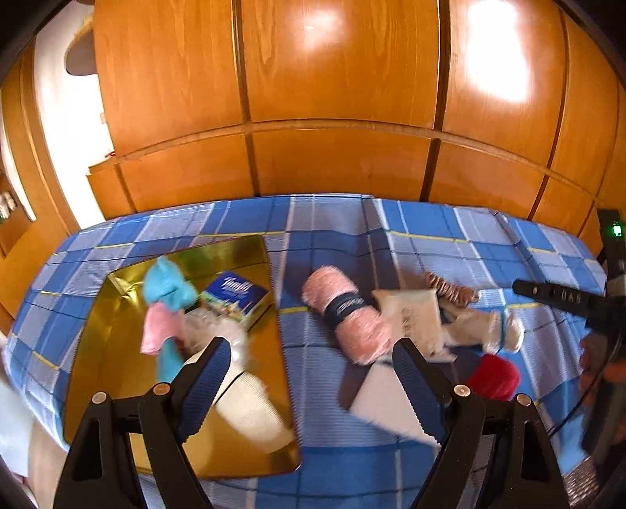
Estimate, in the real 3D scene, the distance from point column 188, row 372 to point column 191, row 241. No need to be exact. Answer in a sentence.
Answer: I'd say 14 in.
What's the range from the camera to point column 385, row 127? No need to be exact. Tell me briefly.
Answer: 15 in or so.
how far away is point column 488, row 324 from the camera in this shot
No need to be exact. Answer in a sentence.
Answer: It's about 8 in away.
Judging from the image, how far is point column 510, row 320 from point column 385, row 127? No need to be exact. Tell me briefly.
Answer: Somewhere around 16 in.
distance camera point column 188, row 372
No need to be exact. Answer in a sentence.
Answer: It's about 3 in away.
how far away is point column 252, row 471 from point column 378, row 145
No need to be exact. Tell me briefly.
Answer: 21 in
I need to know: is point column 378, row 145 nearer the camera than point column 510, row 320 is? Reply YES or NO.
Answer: NO
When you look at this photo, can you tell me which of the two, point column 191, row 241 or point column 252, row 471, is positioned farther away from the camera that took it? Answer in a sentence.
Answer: I think point column 191, row 241.
